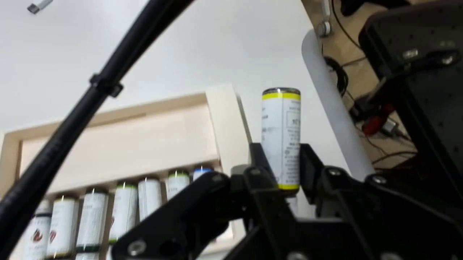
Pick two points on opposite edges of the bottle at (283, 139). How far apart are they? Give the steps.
Real size ≈ 2.3 cm
Edge pixels: (261, 139), (300, 140)
Apparent size = sqrt((300 - 261)^2 + (140 - 139)^2) = 39 px
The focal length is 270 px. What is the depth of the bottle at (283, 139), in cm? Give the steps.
Distance = focal length * real size / apparent size = 270 * 2.3 / 39 = 15.9 cm
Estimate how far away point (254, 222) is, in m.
0.094
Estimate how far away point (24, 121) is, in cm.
35.0
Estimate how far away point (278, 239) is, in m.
0.075
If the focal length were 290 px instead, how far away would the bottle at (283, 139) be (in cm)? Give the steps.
Distance = focal length * real size / apparent size = 290 * 2.3 / 39 = 17.1 cm
